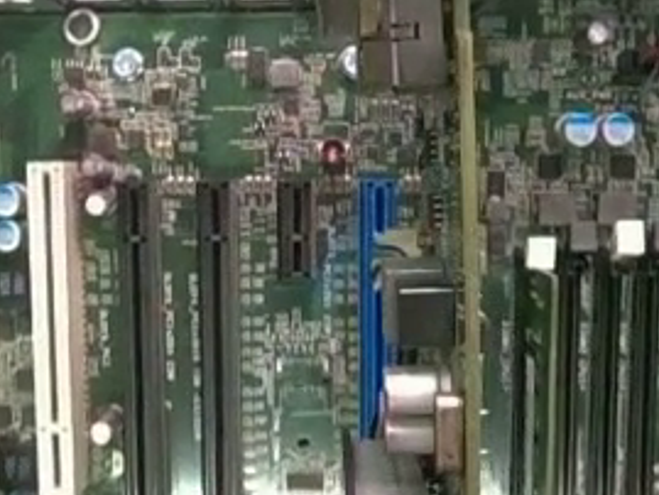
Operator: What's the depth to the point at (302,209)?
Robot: 23.8 cm from the camera.
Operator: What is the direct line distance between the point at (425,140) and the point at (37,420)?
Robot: roughly 12.0 cm
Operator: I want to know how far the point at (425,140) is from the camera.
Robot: Around 24.6 cm.
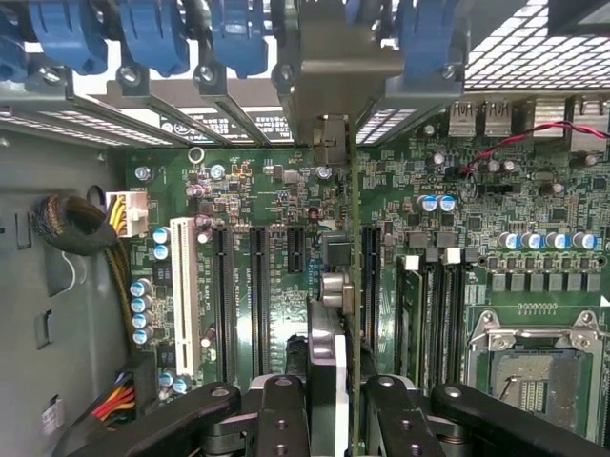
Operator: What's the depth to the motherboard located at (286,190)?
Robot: 20.5 cm from the camera.
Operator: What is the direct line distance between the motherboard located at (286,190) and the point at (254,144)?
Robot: roughly 3.0 cm
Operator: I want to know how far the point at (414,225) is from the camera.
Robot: Around 20.6 cm.
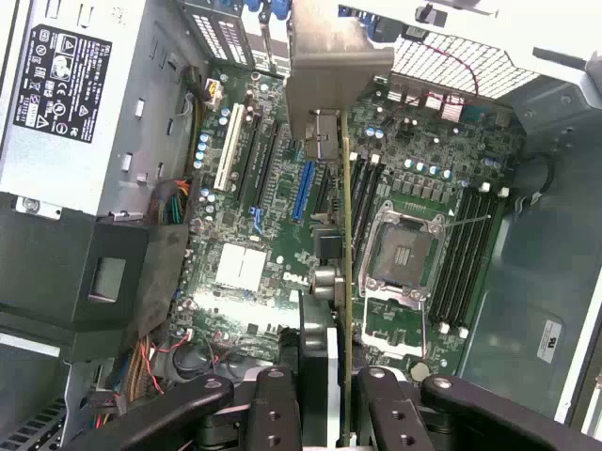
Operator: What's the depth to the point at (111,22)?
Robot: 23.6 cm from the camera.
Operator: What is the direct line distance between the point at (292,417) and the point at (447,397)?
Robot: roughly 4.0 cm
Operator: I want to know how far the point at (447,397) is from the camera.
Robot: Around 9.3 cm.
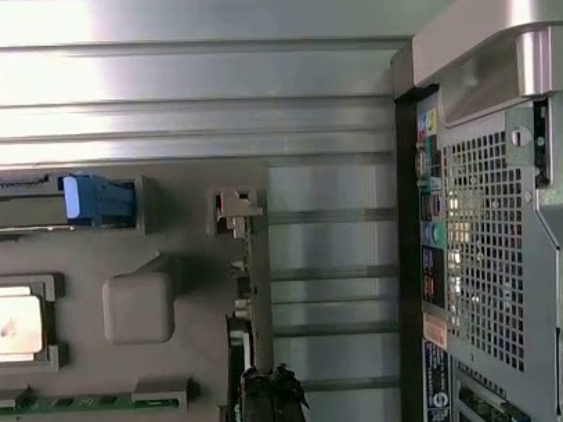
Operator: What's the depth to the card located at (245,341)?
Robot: 30.0 cm from the camera.
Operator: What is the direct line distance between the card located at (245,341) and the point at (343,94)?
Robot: roughly 18.5 cm
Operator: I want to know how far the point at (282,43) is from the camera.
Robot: Around 38.0 cm.
